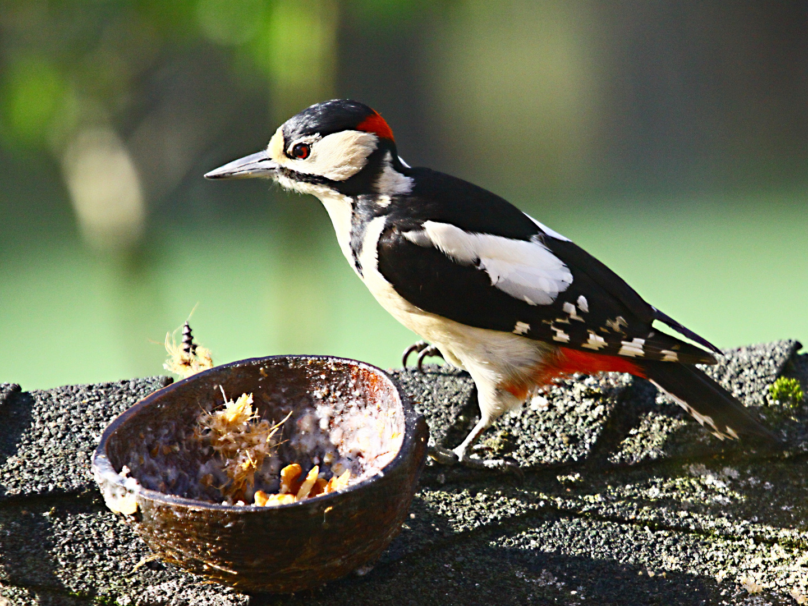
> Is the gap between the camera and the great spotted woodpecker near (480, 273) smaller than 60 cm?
Yes.
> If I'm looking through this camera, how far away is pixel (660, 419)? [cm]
Approx. 47.6 cm.
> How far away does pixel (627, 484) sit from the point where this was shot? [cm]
Approx. 43.8 cm.
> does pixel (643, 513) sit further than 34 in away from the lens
No.
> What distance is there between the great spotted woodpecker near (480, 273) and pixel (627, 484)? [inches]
Approx. 3.8 in.
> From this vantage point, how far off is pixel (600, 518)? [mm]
Approx. 418 mm.
